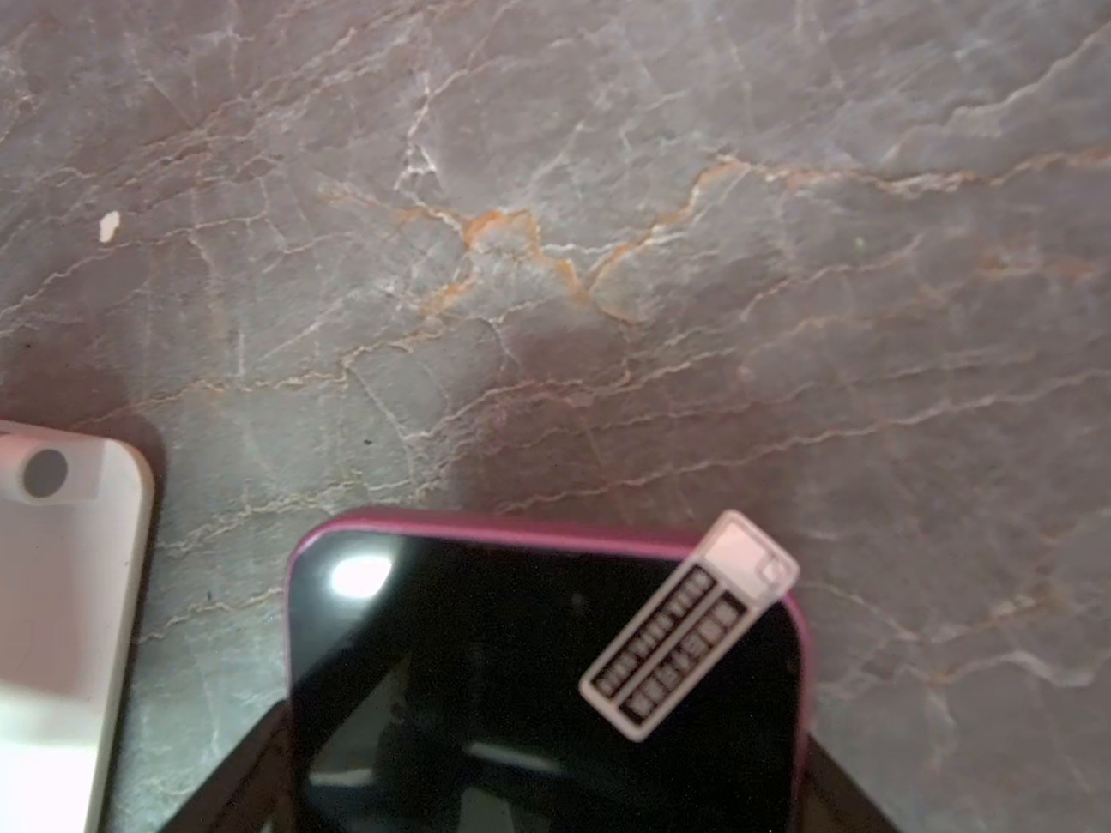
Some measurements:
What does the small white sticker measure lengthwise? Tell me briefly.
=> About 30 mm, I think.
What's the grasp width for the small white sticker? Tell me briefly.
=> 11 mm wide.
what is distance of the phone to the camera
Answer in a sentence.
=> The camera is 75 mm from the phone.
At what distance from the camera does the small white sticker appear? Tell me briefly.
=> Maybe 71 mm.
